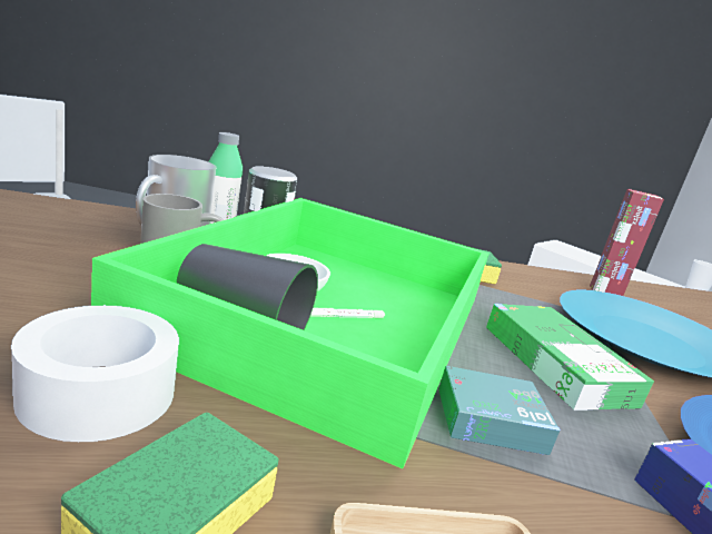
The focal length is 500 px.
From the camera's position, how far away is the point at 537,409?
0.438 meters

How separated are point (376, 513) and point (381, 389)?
82 millimetres

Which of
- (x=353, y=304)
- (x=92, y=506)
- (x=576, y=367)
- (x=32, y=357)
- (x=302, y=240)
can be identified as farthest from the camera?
(x=302, y=240)

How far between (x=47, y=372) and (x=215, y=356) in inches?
4.75

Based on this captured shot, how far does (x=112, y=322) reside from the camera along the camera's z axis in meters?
0.407

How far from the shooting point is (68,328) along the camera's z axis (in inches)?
15.29

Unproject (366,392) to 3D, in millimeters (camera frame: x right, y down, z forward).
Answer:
(8, 92, 368)

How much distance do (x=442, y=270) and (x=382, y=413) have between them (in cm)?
39.2

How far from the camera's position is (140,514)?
258mm

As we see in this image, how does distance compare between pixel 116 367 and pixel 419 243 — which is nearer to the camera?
pixel 116 367

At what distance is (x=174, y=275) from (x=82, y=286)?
103 mm

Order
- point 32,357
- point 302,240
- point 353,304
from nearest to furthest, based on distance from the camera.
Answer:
point 32,357 < point 353,304 < point 302,240

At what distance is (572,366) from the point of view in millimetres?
514

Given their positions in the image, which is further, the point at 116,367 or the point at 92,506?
the point at 116,367

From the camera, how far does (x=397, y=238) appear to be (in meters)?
0.743

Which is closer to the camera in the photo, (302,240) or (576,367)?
(576,367)

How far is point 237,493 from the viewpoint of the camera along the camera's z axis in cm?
28.4

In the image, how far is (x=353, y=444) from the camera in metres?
0.384

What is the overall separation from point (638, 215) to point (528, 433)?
588 mm

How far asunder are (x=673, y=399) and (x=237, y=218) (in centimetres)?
55.3

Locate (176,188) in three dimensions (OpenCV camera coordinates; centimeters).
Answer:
(-24.1, -10.5, 67.4)

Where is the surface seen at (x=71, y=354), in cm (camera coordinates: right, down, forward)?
(-22.5, 6.9, 39.9)

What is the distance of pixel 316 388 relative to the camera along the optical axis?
383 millimetres
